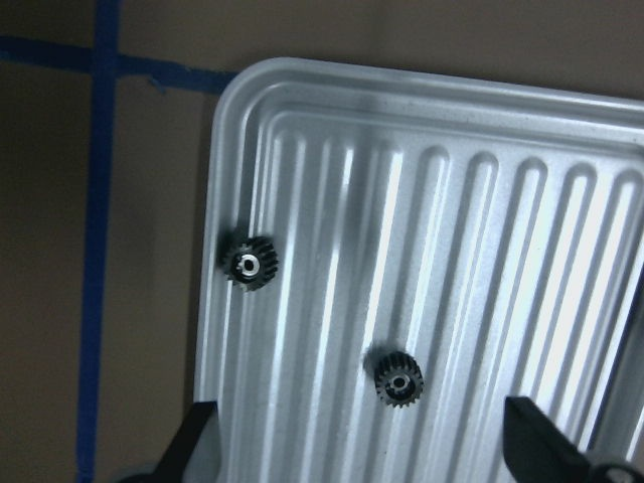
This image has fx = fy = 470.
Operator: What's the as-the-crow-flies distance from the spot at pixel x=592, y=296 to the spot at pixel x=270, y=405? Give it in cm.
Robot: Approximately 15.6 centimetres.
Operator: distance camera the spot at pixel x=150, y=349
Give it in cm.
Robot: Depth: 22.2 centimetres.
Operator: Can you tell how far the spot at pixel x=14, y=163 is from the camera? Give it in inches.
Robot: Maybe 8.0 inches.
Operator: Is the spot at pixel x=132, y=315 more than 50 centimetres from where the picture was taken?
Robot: no
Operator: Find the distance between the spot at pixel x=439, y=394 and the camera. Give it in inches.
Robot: That's 8.7 inches.
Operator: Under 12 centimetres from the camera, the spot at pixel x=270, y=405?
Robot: no
